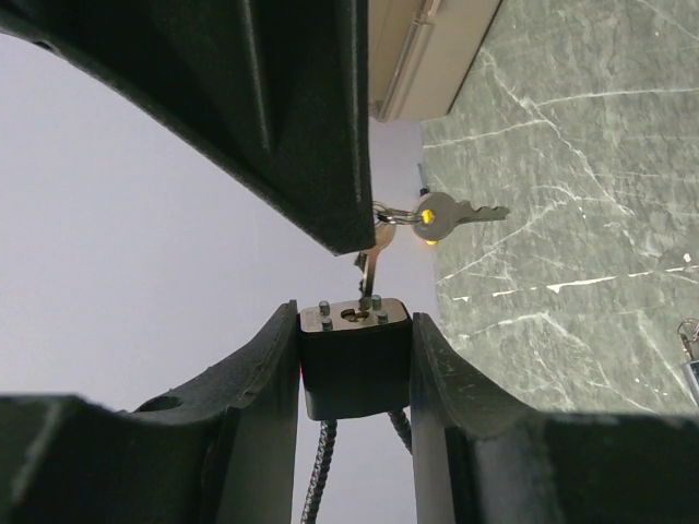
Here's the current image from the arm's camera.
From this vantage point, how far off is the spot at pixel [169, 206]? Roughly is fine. ~70 cm
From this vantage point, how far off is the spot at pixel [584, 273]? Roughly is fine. ~49 cm
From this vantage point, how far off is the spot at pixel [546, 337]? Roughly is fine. ~55 cm
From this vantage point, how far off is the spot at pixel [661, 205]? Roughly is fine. ~40 cm
